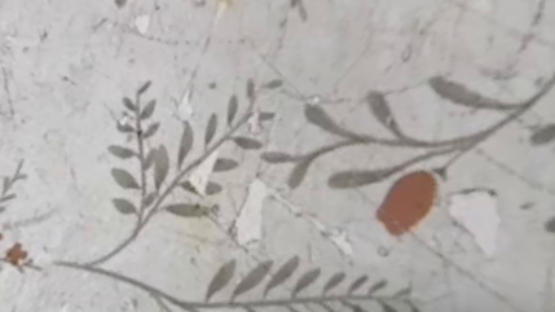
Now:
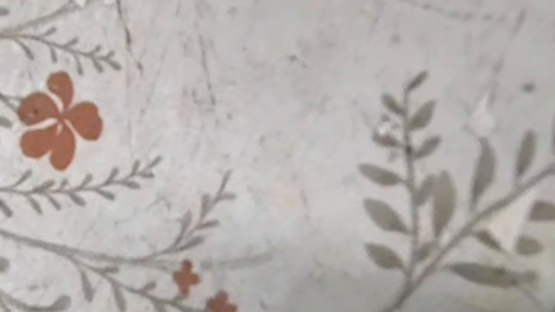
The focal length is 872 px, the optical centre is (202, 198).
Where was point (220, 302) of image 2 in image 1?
[16, 251]
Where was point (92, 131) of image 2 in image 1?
out of view
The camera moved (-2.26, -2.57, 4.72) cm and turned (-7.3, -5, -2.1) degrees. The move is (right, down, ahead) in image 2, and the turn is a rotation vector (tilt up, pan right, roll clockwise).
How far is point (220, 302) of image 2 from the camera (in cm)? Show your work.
Same point in image 1: (16, 251)
Lens distortion: small, but non-square pixels can throw off triangulation
Depth ~ 11.7 cm
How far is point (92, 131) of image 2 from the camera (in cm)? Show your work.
Same point in image 1: out of view, so can't triangulate
Depth ~ 12.9 cm
